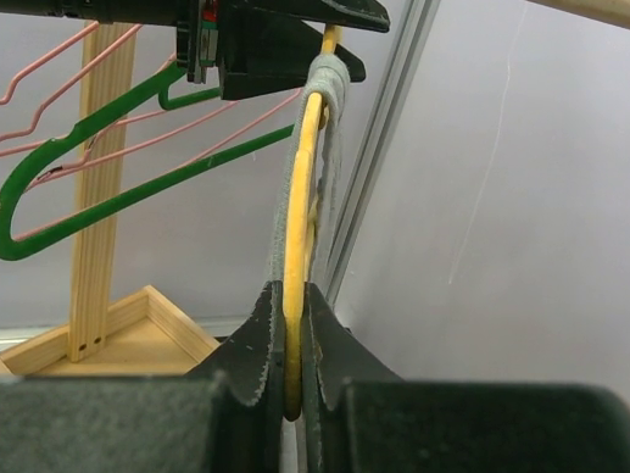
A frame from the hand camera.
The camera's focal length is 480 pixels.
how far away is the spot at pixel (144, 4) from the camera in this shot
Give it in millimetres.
224
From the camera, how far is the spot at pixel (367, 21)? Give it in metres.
0.229
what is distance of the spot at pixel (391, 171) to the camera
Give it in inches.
27.5
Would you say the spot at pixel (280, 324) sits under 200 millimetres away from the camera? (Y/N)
Y
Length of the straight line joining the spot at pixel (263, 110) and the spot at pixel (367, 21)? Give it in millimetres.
426
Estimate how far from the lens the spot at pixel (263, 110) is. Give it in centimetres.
63.9
